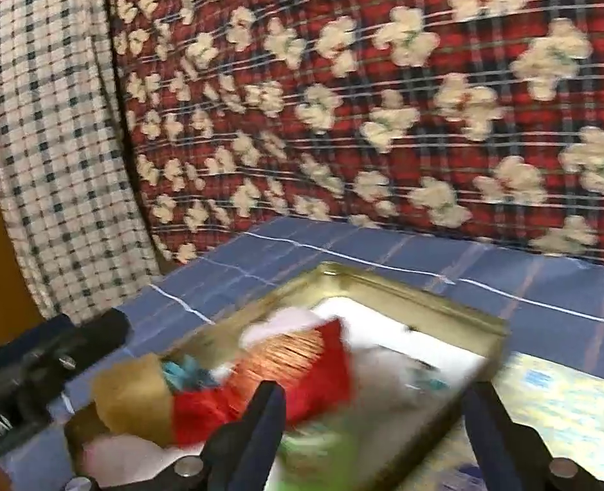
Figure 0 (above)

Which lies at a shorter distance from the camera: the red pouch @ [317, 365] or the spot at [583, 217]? the red pouch @ [317, 365]
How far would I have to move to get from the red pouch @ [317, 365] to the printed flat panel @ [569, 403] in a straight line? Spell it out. one hundred thirty-three millimetres
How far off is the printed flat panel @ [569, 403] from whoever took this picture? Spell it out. one hundred fifty-seven millimetres
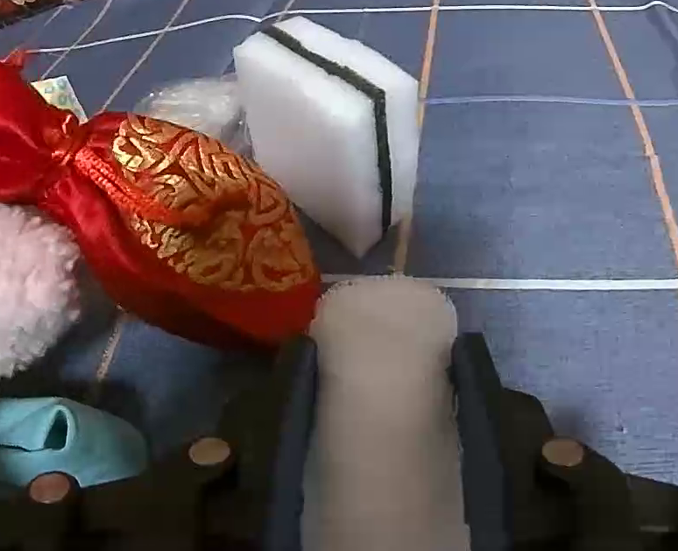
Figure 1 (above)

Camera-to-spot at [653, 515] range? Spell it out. sixty-six millimetres
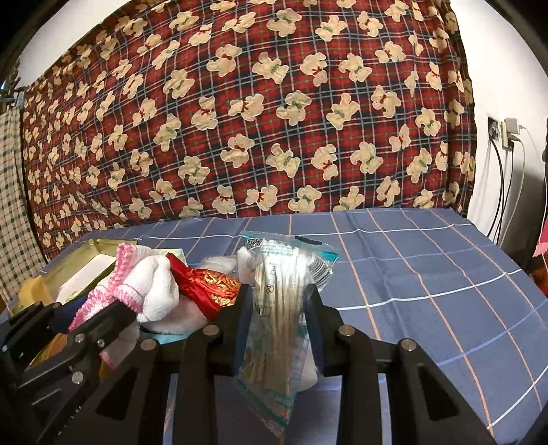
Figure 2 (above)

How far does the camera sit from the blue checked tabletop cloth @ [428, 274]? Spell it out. two hundred thirty-four millimetres
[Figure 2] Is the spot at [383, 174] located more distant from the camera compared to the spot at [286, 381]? yes
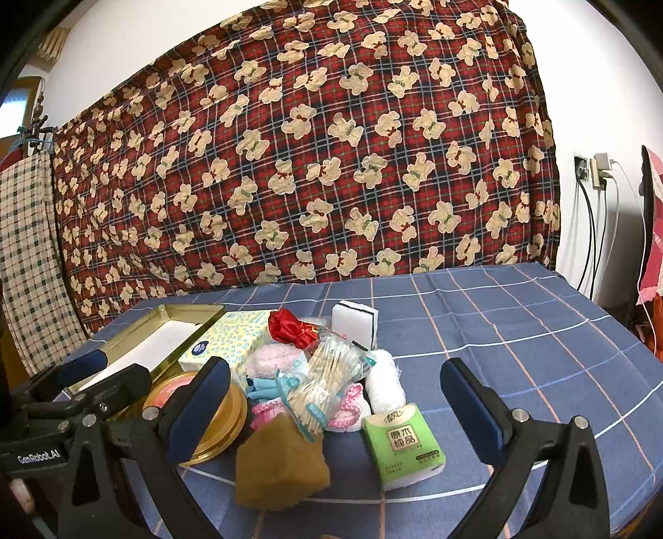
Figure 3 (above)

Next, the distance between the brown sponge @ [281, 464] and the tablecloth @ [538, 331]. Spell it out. three hundred sixty-five millimetres
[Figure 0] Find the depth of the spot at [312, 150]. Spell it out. five hundred fifty-seven millimetres
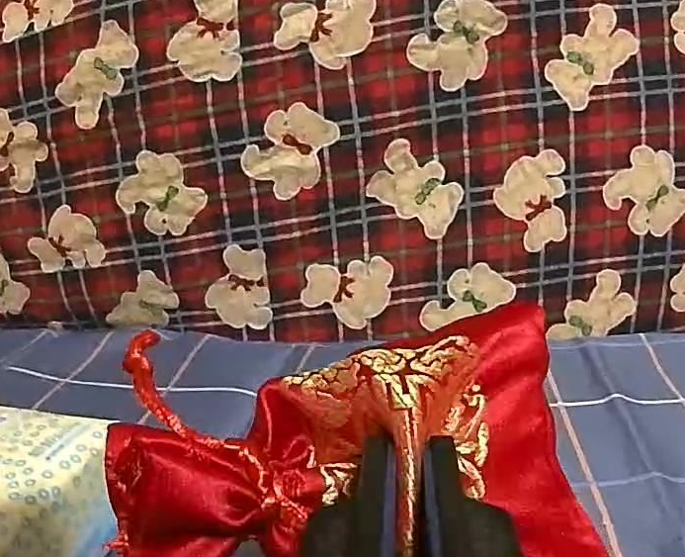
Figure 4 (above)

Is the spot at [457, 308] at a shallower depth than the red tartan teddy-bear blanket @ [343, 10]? no
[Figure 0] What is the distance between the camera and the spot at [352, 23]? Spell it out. four hundred sixteen millimetres
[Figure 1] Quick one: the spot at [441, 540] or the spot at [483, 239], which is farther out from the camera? the spot at [483, 239]
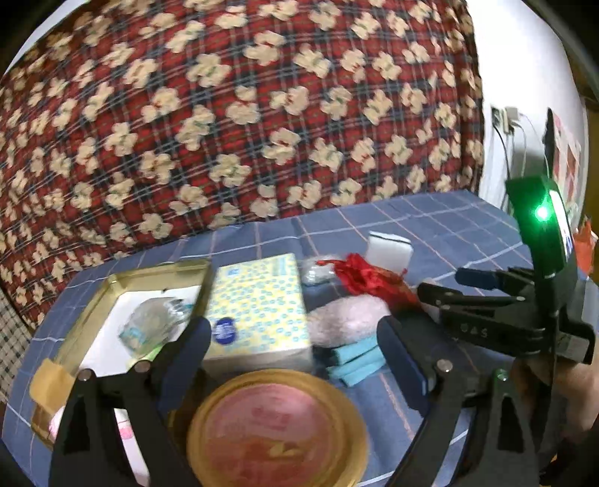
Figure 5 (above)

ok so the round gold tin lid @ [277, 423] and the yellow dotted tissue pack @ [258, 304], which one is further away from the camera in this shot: the yellow dotted tissue pack
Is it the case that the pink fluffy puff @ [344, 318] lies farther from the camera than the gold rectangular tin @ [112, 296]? no
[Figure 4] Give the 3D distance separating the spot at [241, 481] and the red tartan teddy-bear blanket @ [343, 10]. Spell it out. three hundred seventy-six millimetres
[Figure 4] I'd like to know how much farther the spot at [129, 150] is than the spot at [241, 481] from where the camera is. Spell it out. three hundred thirty-seven millimetres
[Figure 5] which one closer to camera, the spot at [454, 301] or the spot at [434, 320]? the spot at [454, 301]
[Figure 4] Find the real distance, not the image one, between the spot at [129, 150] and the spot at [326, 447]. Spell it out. three hundred ninety-two millimetres
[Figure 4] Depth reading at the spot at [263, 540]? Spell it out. one hundred twenty millimetres
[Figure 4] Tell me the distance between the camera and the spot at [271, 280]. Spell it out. four hundred ninety millimetres
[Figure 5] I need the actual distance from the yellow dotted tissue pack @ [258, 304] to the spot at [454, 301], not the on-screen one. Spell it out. one hundred sixty millimetres
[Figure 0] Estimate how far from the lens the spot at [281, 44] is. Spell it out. five hundred two millimetres
